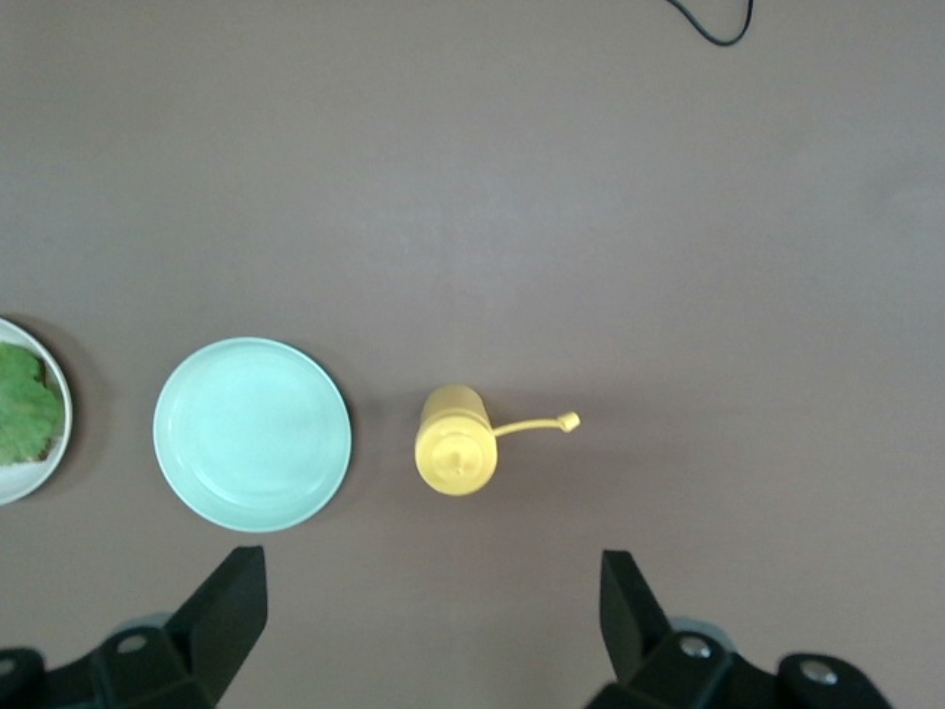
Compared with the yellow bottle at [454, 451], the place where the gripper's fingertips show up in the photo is lower.
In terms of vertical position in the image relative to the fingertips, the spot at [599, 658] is further down.
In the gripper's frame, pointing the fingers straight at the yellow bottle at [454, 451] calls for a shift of 0.003 meters left and 0.039 meters down.
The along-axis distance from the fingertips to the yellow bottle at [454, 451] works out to 0.252 meters.
